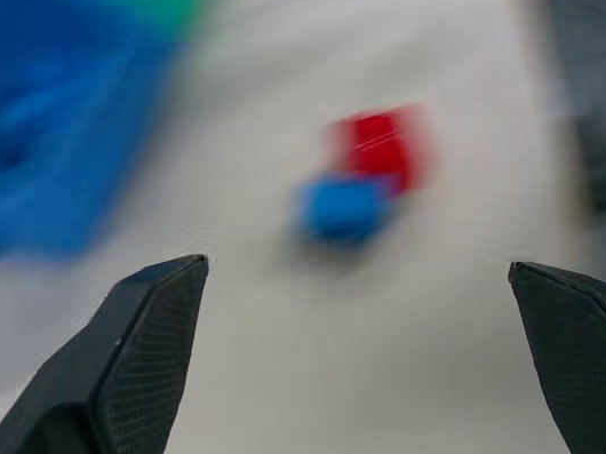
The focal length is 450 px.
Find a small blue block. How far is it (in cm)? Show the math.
Position in the image: (345, 209)
Edge pixels: (304, 206), (388, 214)
Size in pixels = √((388 − 304)² + (214 − 206)²) = 84 px
Real size ≈ 3.6 cm
Distance = focal length × real size / size in pixels = 450 × 3.6 / 84 = 19.3 cm
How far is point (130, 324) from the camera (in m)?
0.07
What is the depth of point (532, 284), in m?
0.09
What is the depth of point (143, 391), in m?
0.07
